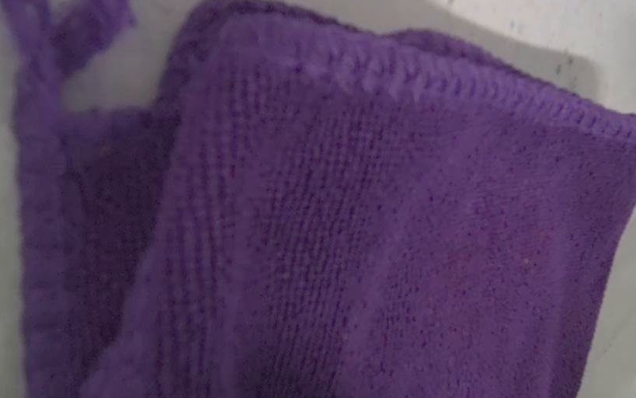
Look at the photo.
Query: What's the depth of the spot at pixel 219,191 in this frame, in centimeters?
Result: 6.9 centimeters.
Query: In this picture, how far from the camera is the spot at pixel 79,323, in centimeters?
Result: 6.6 centimeters.
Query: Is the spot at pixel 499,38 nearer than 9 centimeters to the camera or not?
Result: No.
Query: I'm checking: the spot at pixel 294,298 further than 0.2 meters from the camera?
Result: No.
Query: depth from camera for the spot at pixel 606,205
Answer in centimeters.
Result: 14.1 centimeters.
